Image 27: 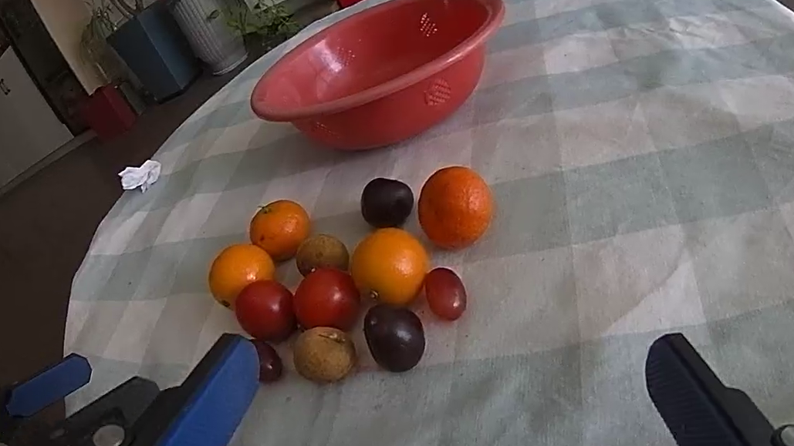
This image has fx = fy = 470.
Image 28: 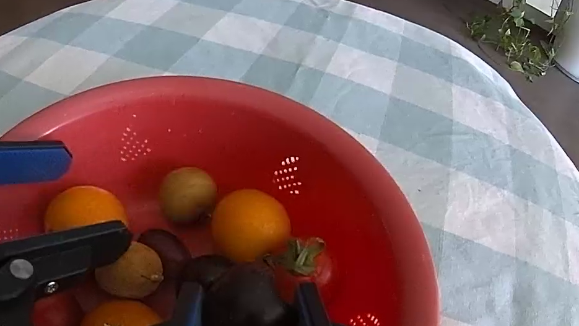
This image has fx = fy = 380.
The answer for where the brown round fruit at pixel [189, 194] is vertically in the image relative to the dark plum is up.
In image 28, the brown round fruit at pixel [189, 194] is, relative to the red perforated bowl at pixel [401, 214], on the left.
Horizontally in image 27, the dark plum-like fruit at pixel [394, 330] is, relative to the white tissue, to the right.
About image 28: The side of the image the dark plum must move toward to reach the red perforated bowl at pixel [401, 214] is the right.
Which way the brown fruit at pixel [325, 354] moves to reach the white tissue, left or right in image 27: left.
